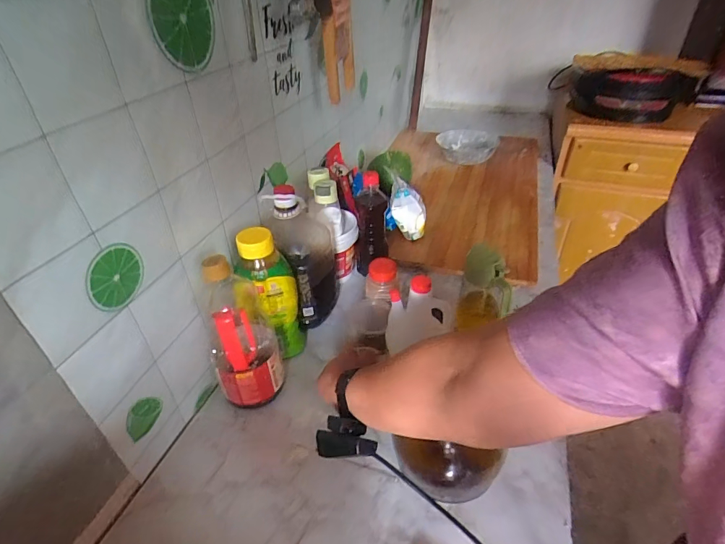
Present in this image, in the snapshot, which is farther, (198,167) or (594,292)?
(198,167)

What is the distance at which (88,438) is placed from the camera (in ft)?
1.542

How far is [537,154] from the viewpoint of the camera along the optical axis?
1.453m

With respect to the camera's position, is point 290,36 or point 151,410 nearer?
point 151,410

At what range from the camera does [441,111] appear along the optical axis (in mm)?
2224

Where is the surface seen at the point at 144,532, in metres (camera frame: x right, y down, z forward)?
(-0.275, 0.327, 0.524)

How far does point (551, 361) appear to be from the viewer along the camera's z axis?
0.816 feet

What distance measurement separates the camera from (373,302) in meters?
0.731

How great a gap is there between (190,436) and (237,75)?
57.6cm

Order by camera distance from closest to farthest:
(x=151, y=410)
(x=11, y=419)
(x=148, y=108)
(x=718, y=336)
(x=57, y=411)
(x=718, y=336)
(x=11, y=419)
(x=57, y=411)
(x=148, y=108)
(x=151, y=410)

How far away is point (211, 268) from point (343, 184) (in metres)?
0.570

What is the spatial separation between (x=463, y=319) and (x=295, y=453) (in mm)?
381

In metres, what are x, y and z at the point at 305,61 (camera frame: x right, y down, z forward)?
(-0.120, -0.443, 0.874)

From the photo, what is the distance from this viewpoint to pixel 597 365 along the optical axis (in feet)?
0.765

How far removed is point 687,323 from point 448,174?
1.261 m

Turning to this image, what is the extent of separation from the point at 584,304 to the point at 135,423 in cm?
54.8

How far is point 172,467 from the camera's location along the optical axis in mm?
596

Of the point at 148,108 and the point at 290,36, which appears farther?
the point at 290,36

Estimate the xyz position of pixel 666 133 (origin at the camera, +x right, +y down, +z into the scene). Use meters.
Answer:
(0.985, -0.449, 1.348)

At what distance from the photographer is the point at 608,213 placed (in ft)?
4.837

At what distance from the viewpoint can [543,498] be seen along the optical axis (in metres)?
0.538

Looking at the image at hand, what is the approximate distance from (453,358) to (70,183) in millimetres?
402

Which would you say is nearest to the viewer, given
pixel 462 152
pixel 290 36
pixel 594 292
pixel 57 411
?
pixel 594 292
